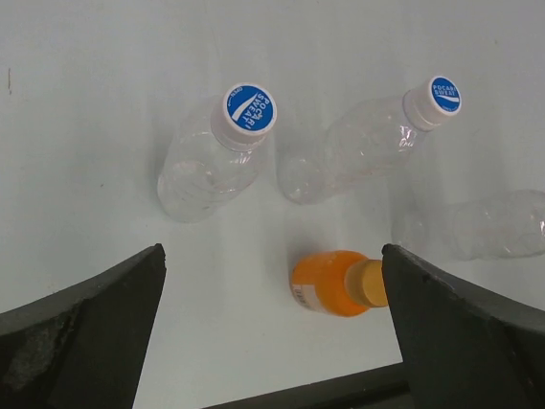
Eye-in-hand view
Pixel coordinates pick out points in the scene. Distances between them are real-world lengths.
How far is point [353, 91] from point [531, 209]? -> 25.4 cm
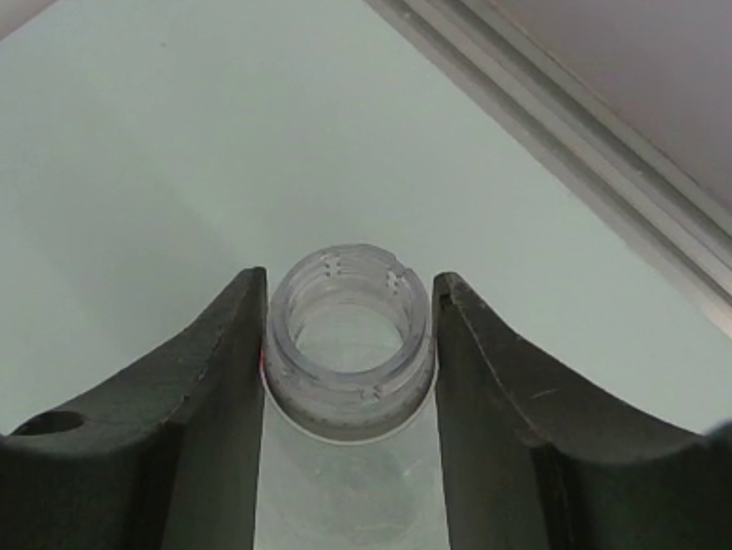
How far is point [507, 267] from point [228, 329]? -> 24.0 cm
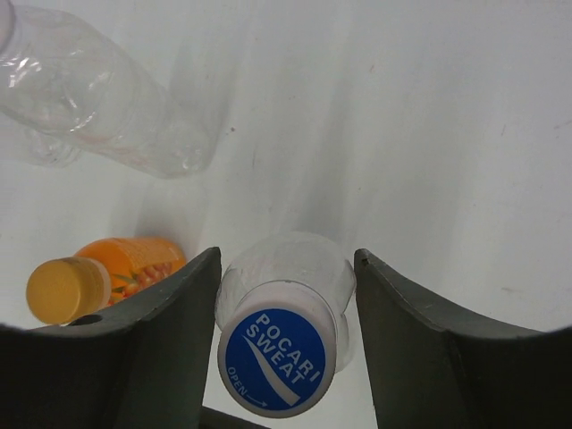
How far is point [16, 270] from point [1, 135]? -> 13.5 cm
